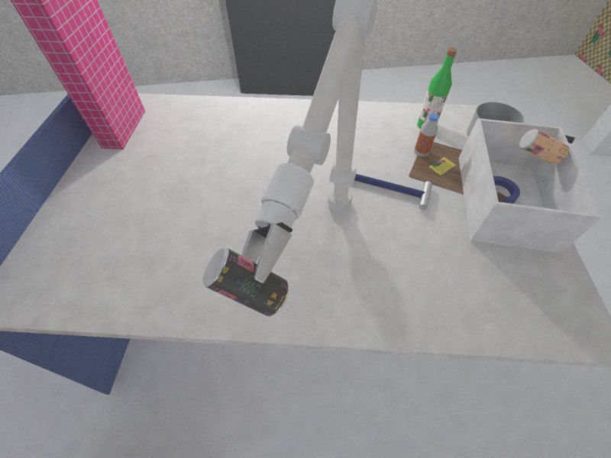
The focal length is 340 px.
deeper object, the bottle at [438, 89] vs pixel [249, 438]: Pixel [249, 438]
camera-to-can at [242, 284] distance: 490 mm
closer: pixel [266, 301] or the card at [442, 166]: Pixel [266, 301]
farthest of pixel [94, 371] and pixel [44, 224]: Pixel [94, 371]
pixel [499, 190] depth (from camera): 1142 mm
